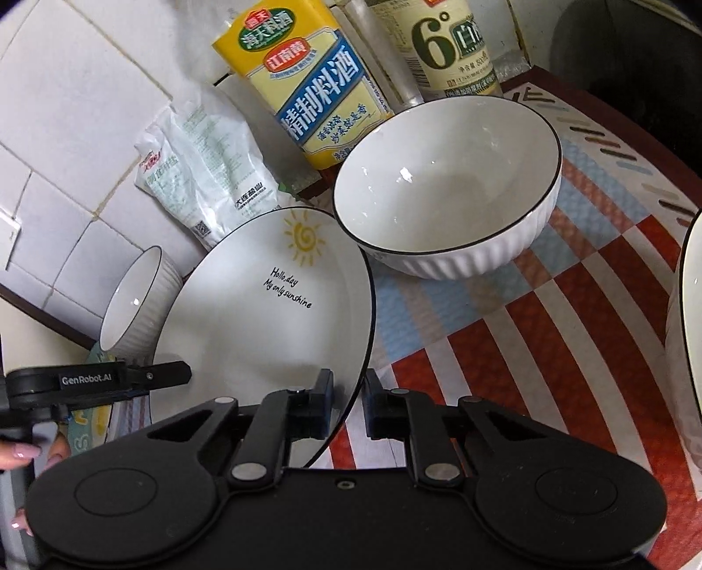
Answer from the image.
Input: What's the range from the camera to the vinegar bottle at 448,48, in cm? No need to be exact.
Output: 16 centimetres
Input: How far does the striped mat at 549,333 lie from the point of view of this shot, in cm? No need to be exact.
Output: 13 centimetres
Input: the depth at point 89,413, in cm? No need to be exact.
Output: 34 centimetres
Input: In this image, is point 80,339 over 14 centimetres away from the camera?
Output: Yes
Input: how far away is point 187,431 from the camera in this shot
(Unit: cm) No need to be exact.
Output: 7 centimetres
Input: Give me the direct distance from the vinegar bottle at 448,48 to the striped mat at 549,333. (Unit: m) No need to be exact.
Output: 0.18 metres
